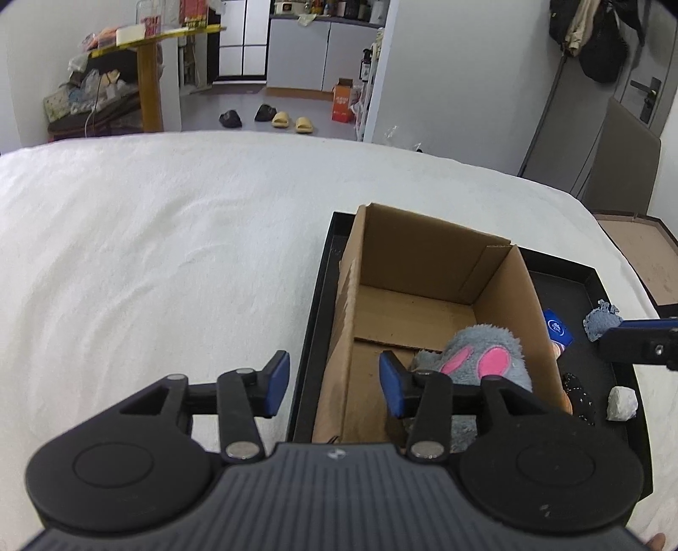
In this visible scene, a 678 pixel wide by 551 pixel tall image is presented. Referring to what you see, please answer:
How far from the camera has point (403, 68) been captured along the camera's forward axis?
49.21 inches

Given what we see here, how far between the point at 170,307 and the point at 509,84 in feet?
5.821

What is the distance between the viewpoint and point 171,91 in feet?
4.422

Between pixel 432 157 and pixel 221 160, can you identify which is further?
pixel 432 157

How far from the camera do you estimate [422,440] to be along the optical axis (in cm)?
6.2

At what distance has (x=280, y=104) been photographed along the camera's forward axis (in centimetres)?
219.9

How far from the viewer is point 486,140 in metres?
1.484

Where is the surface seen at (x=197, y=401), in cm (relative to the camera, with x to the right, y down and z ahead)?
(-4.3, 3.8, 8.7)

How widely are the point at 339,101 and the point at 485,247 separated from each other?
6.756 feet

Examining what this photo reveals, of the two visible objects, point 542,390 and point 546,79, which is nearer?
point 542,390

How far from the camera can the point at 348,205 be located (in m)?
0.470

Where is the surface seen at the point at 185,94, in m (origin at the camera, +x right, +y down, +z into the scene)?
(-1.418, -1.777, 2.357)

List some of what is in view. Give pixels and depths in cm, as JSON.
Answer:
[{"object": "plush", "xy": [479, 356], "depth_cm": 17.8}, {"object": "box", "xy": [424, 271], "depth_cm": 30.9}, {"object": "white bed", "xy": [170, 254], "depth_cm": 35.2}]

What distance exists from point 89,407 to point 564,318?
22.01 inches

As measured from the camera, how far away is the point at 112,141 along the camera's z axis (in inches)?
22.75

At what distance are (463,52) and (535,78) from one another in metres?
0.437

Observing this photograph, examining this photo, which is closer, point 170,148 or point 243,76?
point 170,148

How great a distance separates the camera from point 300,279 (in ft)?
1.144
